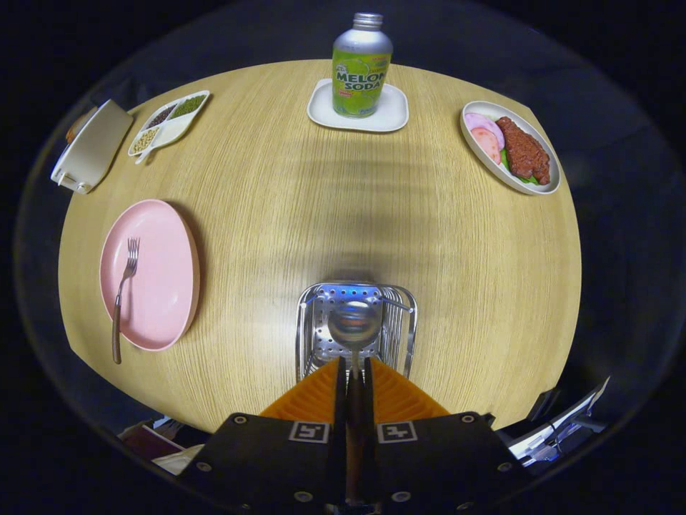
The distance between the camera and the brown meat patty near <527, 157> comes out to 23.5 cm.
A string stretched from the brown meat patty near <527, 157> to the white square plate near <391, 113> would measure 20.9 cm.
